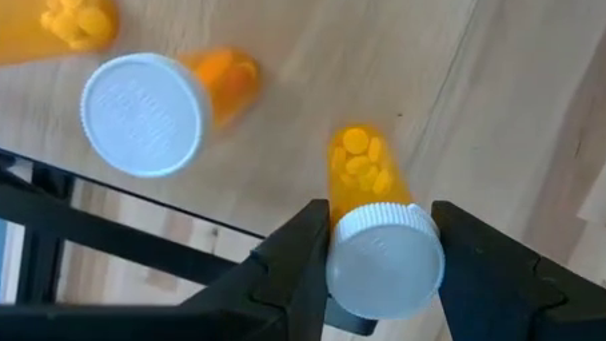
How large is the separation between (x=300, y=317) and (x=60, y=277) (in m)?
0.367

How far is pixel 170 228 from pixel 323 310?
0.281 metres

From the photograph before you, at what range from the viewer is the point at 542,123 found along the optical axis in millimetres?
281

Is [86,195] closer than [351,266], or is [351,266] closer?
[351,266]

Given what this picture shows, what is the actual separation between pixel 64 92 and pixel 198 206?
62mm

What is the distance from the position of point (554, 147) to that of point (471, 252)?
0.256m

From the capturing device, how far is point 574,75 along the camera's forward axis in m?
0.267

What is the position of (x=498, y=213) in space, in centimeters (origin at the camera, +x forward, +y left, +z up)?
(30.9, -14.5, -3.2)

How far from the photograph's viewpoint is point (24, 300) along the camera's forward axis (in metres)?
0.367

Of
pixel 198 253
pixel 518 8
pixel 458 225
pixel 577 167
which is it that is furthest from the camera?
pixel 577 167

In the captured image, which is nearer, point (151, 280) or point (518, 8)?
point (518, 8)

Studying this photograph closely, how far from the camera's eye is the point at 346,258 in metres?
0.089

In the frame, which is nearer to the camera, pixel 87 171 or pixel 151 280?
pixel 87 171

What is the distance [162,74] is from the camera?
0.089 m

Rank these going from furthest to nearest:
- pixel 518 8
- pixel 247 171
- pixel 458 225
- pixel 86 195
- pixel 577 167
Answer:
1. pixel 86 195
2. pixel 577 167
3. pixel 518 8
4. pixel 247 171
5. pixel 458 225

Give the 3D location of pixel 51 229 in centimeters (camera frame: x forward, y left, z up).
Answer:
(14.1, 7.6, -1.8)

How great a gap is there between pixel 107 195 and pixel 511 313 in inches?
13.17

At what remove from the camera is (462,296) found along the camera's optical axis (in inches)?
3.28

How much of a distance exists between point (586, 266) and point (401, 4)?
24.2 cm

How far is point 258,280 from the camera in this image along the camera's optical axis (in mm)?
67

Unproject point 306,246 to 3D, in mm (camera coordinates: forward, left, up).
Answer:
(78, -1, -13)

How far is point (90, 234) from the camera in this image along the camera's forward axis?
0.140m

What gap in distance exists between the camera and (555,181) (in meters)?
0.294
